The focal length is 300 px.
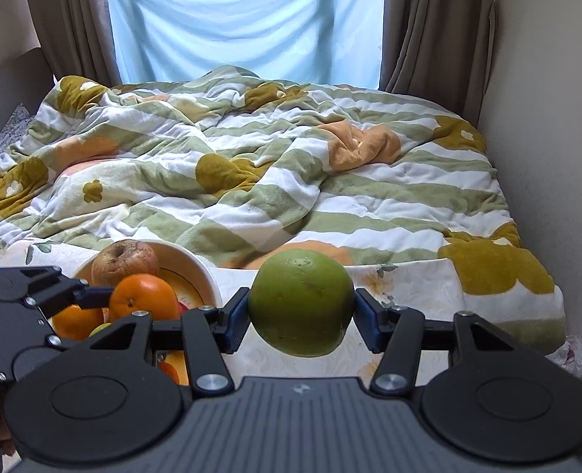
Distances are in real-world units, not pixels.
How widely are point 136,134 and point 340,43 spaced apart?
938 millimetres

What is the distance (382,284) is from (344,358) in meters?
0.09

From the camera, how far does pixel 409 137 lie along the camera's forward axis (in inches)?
30.38

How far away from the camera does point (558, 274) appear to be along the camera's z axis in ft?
1.78

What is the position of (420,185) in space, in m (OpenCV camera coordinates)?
(0.306, -0.117, 0.665)

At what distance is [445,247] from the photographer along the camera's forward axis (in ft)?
1.58

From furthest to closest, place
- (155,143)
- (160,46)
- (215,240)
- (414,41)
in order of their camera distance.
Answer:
1. (160,46)
2. (414,41)
3. (155,143)
4. (215,240)

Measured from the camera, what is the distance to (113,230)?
1.985 feet

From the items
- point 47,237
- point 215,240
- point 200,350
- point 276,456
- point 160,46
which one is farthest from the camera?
point 160,46

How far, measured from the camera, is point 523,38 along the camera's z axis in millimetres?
585

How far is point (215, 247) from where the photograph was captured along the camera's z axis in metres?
0.51

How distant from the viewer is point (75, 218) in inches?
24.68

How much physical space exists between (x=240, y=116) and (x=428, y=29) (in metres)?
0.78

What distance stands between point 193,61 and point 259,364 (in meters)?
1.44

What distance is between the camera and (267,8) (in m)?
1.03

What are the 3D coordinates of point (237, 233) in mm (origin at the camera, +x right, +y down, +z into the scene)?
(-91, -5, 519)

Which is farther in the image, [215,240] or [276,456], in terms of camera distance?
[215,240]

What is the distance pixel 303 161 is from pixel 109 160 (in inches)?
22.18

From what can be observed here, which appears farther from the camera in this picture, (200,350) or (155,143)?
(155,143)

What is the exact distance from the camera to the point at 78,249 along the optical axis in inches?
14.08

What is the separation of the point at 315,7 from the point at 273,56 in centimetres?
30.3

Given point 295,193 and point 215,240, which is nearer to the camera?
point 215,240

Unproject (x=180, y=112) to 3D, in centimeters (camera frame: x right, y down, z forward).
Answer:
(-36.0, -39.7, 88.0)
